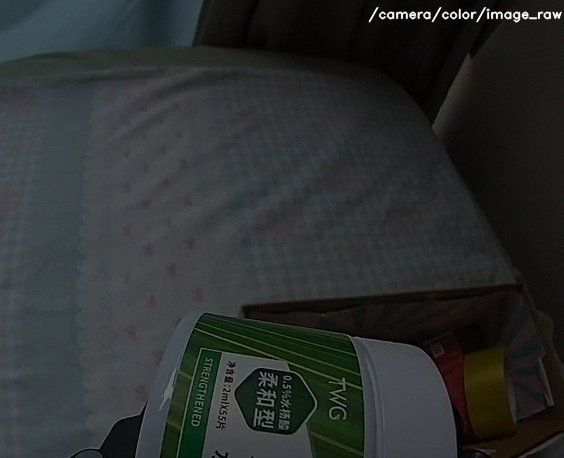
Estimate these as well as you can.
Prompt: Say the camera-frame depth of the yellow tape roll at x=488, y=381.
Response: 32.6 cm

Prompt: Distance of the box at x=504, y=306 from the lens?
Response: 40.3 cm

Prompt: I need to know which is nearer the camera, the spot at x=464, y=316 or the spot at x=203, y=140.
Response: the spot at x=464, y=316

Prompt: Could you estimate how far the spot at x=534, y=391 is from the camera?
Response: 34.6 cm

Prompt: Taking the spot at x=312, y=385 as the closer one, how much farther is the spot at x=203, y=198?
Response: 40.1 cm

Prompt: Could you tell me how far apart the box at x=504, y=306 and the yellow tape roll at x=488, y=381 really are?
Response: 11.2 cm

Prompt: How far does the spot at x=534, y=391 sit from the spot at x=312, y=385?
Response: 40.7 cm

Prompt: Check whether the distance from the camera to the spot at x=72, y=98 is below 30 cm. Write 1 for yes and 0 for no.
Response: 0

